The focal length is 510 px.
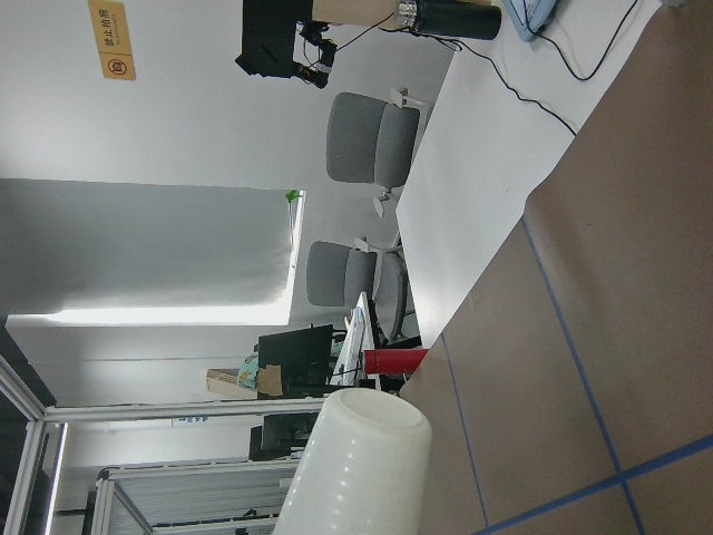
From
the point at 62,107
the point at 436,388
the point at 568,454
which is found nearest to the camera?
the point at 568,454

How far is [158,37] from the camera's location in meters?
2.475

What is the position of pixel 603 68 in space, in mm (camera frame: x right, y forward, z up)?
(380, 797, 306)

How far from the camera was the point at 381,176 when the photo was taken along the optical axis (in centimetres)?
257.8

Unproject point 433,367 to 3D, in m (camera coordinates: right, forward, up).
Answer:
(0.176, 1.195, -0.235)

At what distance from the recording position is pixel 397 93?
7.723ft

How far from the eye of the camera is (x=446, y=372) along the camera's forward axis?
3.701 feet

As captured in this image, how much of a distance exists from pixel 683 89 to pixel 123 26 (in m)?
2.550

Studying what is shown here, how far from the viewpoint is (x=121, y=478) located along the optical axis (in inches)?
70.06

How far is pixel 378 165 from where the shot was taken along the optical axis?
256.9cm

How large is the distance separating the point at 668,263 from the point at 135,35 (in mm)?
2603

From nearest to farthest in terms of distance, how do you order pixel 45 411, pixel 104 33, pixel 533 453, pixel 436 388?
pixel 533 453 → pixel 436 388 → pixel 45 411 → pixel 104 33

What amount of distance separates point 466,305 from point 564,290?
32.6 centimetres

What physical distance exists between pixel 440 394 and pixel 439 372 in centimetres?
4.6

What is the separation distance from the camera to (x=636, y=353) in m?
0.585

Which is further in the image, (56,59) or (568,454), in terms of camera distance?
(56,59)

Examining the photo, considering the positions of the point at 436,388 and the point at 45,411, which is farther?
the point at 45,411

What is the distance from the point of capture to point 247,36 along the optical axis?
115.8 centimetres

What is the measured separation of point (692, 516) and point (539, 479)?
27.9cm

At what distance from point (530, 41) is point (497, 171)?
26.3 centimetres

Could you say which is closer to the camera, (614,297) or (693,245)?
(693,245)

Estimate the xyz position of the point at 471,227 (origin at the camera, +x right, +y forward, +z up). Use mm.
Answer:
(277, 1250, 92)

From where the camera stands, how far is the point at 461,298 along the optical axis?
1.295m
